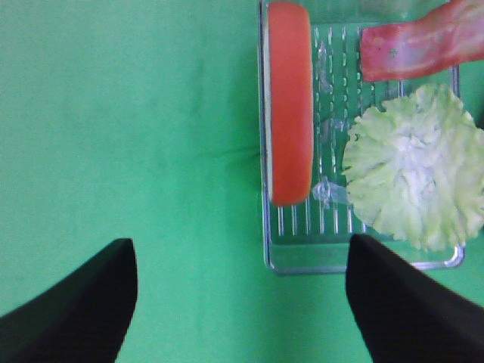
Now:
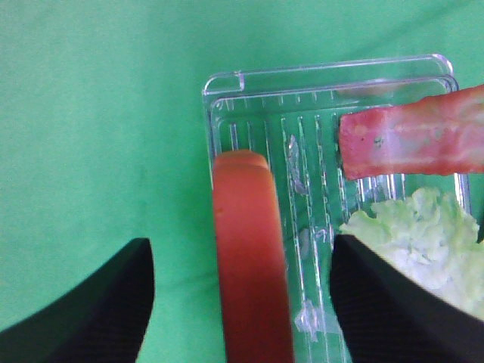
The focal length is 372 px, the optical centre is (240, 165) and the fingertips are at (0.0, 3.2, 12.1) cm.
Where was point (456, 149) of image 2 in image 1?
[451, 46]
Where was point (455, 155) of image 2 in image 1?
[450, 51]
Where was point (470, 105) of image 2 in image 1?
[463, 7]
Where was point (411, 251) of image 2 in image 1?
[411, 138]
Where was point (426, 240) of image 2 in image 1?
[424, 127]
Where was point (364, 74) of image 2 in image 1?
out of view
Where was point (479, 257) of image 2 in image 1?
[462, 129]
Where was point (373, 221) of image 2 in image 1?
[383, 114]
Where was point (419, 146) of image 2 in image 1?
[424, 52]
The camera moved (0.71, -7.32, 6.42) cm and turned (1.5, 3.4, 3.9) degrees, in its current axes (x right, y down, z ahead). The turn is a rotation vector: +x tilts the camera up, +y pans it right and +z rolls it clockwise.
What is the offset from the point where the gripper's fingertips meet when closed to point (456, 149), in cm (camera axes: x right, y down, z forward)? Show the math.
Same point in image 1: (451, 46)
Lens distortion: small
With the camera's turn undone = (451, 46) rotated by (-1.5, -3.4, -3.9) degrees = (413, 47)
Shift in y = 47 - 149 = -102 px
Pixels from centre = 47 - 165 = -118 px
Depth = (focal length * move down - pixels from centre * move ahead) / shift = (372 * (-7.32) - (-118) * 6.42) / (-102) = (-2723.04 - (-757.56)) / (-102) = -1965.48 / (-102) = 19.3 cm
Right of the camera: about 11.1 cm
Down from the camera: about -0.8 cm
Offset = (right, down, depth) - fingertips = (11.1, -0.8, 19.3) - (0.0, 3.2, 12.1) = (11.1, -4.0, 7.2) cm
Between the fingers? no
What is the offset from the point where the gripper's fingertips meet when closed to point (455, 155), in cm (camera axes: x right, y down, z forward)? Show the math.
Same point in image 1: (450, 51)
Lens distortion: small
With the camera's turn undone = (450, 51) rotated by (-1.5, -3.4, -3.9) degrees = (413, 52)
Shift in y = 52 - 155 = -103 px
Pixels from centre = 52 - 165 = -113 px
Depth = (focal length * move down - pixels from centre * move ahead) / shift = (372 * (-7.32) - (-113) * 6.42) / (-103) = (-2723.04 - (-725.46)) / (-103) = -1997.58 / (-103) = 19.4 cm
Right of the camera = (x - centre x) * depth / focal length = (455 - 240) * 19.4 / 372 = 11.2 cm
Down from the camera = (y - centre y) * depth / focal length = (155 - 165) * 19.4 / 372 = -0.5 cm
Offset = (right, down, depth) - fingertips = (11.2, -0.5, 19.4) - (0.0, 3.2, 12.1) = (11.2, -3.7, 7.3) cm
Between the fingers? no
